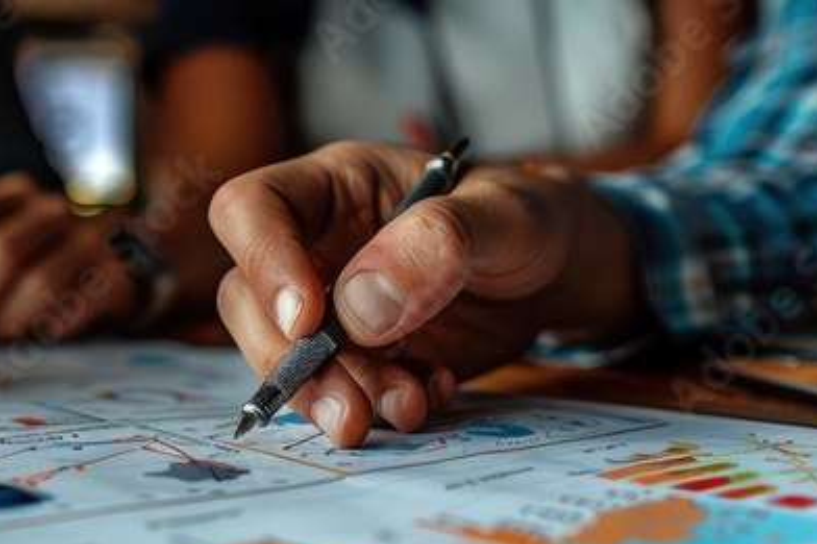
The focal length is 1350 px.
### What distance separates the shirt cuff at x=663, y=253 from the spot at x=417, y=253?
8 inches

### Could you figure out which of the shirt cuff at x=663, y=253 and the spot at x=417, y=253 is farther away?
the shirt cuff at x=663, y=253

